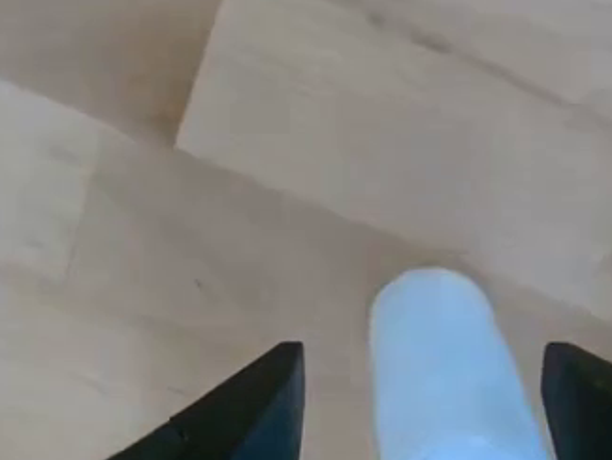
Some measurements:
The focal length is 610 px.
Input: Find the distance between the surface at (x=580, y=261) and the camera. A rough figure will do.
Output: The depth is 6 inches.
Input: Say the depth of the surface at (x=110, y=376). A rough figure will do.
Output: Maybe 7 inches.
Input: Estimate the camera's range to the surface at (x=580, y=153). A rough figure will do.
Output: Depth: 6 inches.
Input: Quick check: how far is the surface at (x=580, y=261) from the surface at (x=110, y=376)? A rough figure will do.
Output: ~5 inches
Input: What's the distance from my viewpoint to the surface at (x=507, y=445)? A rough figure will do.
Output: Roughly 4 inches.
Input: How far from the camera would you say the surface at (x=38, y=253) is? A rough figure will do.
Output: The surface at (x=38, y=253) sits about 7 inches away.
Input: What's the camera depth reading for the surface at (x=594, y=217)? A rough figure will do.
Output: 6 inches from the camera.
